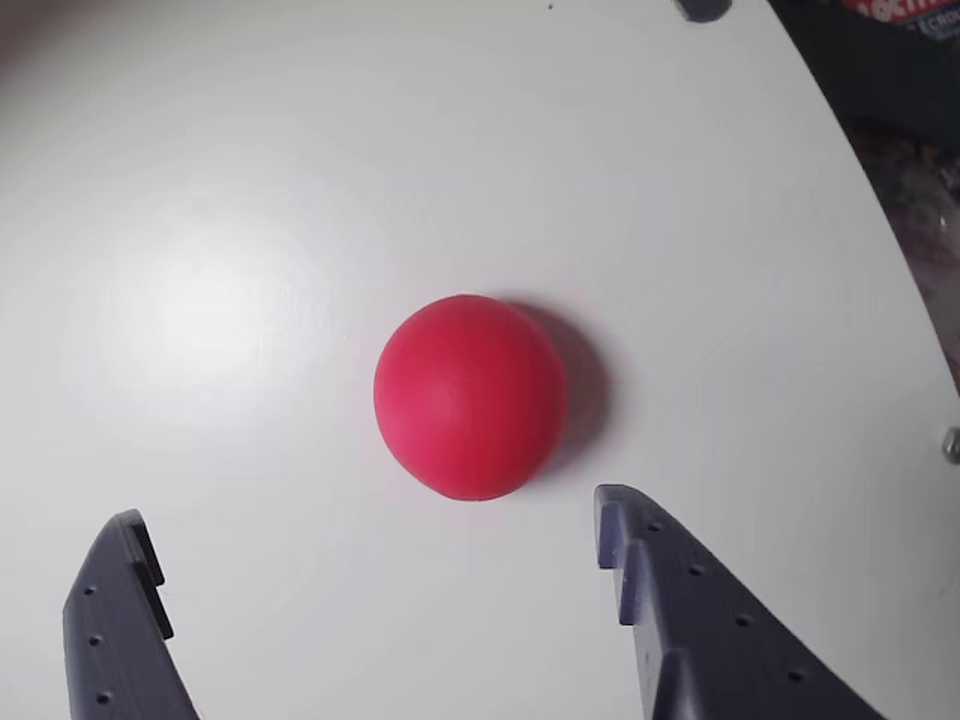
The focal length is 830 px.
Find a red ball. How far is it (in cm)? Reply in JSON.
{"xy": [473, 392], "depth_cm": 23.2}
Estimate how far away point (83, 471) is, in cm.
27.9
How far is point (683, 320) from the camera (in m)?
0.287
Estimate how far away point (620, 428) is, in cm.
28.6
